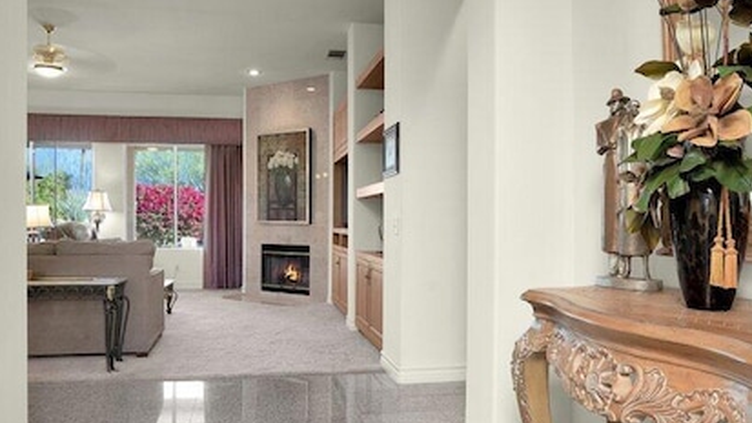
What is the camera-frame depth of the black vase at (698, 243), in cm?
132.8
